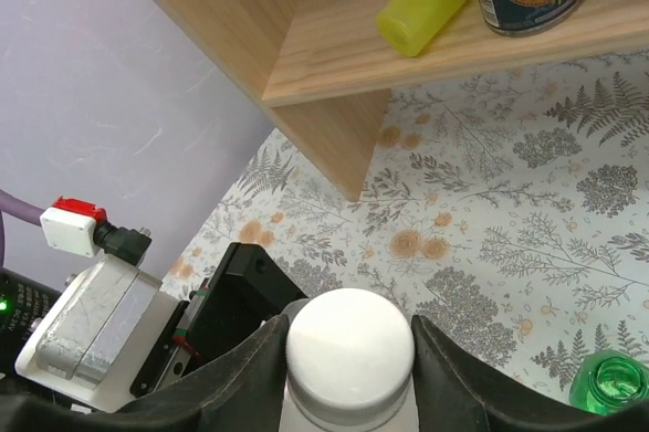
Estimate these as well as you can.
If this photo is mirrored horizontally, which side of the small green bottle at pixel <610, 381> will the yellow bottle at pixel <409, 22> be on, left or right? right
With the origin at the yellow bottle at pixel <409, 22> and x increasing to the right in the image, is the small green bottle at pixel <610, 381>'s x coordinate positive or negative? positive
